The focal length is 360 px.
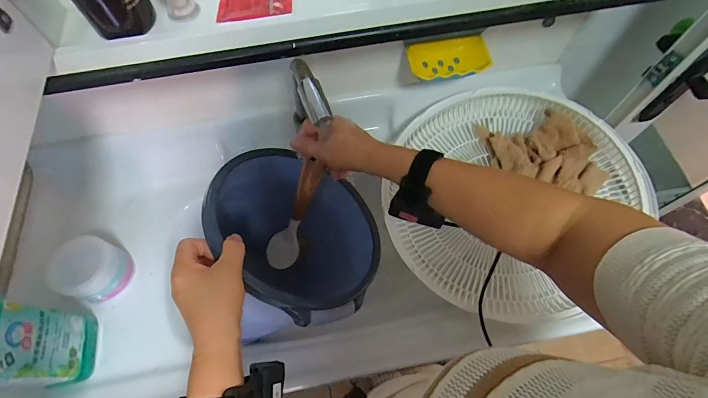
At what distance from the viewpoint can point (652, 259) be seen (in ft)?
0.802

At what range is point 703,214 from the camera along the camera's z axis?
1273 millimetres

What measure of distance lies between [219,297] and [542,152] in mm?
528

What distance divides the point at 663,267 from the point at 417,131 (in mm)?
470

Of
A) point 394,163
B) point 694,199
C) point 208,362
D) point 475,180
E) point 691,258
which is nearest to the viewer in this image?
point 691,258

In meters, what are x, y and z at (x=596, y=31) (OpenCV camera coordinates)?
(0.393, -0.270, 0.587)

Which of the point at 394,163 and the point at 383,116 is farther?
the point at 383,116

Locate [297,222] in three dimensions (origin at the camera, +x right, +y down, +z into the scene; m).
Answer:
(-0.091, 0.038, 0.583)

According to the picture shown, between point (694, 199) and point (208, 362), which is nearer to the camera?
point (208, 362)

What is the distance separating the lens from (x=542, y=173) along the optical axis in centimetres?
57.0

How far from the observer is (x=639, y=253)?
0.832ft

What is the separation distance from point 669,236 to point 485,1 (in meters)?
0.316

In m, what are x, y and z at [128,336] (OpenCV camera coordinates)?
(-0.364, 0.221, 0.585)

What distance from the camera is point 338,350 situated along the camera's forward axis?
0.555 metres

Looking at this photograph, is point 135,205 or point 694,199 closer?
point 135,205

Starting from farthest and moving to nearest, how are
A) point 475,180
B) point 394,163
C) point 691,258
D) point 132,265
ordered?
point 132,265
point 394,163
point 475,180
point 691,258

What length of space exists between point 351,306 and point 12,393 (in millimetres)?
504

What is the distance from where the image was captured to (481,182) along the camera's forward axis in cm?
35.5

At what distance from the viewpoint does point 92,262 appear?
21.63 inches

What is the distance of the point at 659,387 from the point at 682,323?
0.047m

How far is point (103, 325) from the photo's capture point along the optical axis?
1.908ft

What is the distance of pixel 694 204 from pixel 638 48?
110.7 centimetres

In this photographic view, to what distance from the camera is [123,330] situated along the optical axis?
587 millimetres
